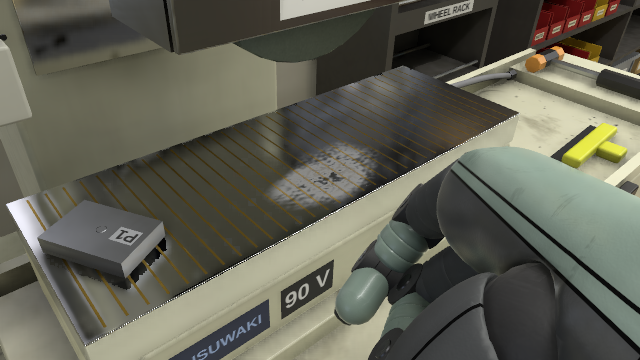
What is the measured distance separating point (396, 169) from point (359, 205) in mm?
51

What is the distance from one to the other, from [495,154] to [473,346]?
62 millimetres

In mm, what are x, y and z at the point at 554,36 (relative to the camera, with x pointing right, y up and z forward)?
(765, 468, 1598)

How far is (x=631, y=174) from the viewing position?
21.99 inches

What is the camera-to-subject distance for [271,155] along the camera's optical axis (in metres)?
0.397

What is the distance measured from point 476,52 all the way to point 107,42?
3.932 ft

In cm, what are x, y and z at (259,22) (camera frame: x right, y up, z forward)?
(-3.3, 8.5, 26.6)

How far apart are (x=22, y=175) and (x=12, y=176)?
1.510ft

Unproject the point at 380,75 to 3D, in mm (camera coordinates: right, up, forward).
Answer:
(66, 115, 537)

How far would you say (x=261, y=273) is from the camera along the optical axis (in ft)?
1.034

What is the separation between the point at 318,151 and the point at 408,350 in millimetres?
314

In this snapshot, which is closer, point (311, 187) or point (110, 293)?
point (110, 293)

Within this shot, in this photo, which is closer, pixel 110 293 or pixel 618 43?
pixel 110 293

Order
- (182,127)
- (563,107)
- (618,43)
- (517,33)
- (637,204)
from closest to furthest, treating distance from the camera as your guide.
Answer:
(637,204), (182,127), (563,107), (517,33), (618,43)

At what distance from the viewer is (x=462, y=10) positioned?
127.4cm

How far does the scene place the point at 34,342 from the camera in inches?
13.69

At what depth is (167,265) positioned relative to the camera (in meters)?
0.293

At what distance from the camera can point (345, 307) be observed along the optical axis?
0.651ft

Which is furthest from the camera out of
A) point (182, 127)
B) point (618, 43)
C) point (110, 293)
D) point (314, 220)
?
point (618, 43)

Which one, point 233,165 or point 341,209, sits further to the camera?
point 233,165

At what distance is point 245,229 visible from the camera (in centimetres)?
32.2

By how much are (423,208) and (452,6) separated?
1188 millimetres

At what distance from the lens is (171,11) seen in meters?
0.232
